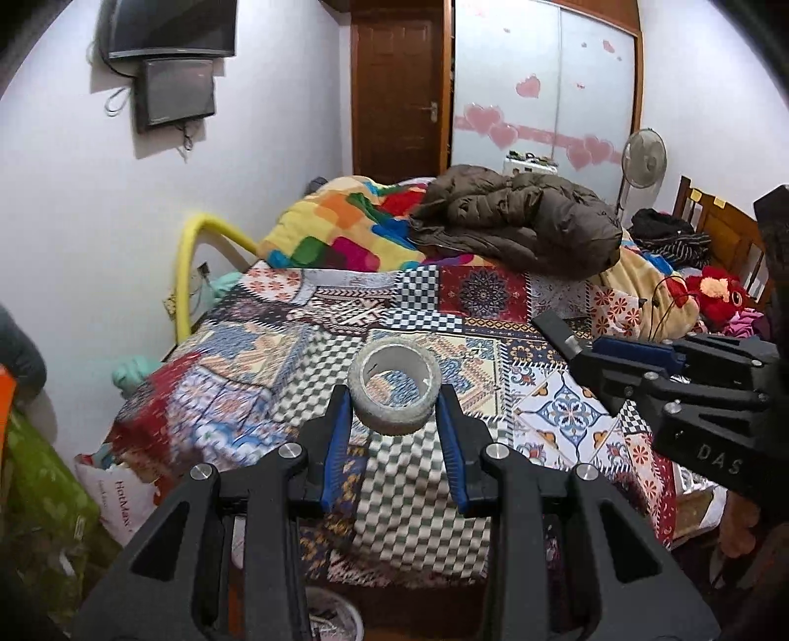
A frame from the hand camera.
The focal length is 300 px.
**Question:** Depth estimate for the tape roll at 384,354, please.
(a) 7 inches
(b) 5 inches
(c) 3 inches
**Answer:** (b) 5 inches

**Question:** Tell me how far into the scene the patchwork quilt at 236,390 sits, measured from the camera.
(a) 25 inches
(b) 16 inches
(c) 10 inches
(d) 7 inches
**Answer:** (b) 16 inches

**Question:** Could you work out the distance between the patchwork quilt at 236,390 and the tape roll at 384,354?
(a) 15 inches
(b) 26 inches
(c) 46 inches
**Answer:** (a) 15 inches

